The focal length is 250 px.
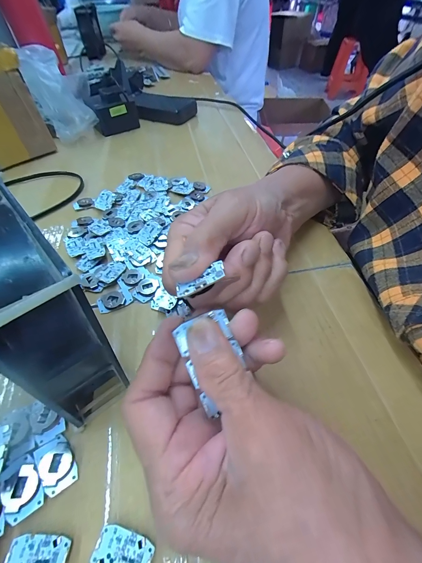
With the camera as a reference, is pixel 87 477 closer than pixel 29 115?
Yes

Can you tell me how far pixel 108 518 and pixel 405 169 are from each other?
0.338 m

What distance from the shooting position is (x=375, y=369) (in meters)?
0.192

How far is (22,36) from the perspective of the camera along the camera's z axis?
573mm

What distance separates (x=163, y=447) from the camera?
106 mm

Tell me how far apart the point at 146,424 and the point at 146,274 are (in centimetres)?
15.2

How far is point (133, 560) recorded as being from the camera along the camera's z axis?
0.127m

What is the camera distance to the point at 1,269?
104 mm

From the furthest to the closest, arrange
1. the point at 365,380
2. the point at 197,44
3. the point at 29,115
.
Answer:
the point at 197,44 > the point at 29,115 > the point at 365,380

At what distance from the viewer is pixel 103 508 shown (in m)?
0.143

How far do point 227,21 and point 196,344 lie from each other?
0.884 metres

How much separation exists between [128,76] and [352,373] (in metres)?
0.667

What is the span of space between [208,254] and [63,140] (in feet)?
1.386

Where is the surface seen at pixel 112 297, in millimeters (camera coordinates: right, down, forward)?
(-88, 15, 225)

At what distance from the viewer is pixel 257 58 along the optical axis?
2.598 feet

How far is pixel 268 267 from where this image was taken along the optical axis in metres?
0.167

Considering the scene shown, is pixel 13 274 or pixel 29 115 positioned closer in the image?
pixel 13 274

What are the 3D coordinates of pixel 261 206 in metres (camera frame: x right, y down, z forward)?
(0.034, -0.051, 0.172)

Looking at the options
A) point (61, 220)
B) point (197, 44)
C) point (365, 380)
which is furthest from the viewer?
point (197, 44)

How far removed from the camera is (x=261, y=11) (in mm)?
711

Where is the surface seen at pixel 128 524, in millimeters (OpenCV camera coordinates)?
(-45, 132, 137)

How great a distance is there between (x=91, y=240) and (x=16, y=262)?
0.554ft

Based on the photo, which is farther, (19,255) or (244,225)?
(244,225)
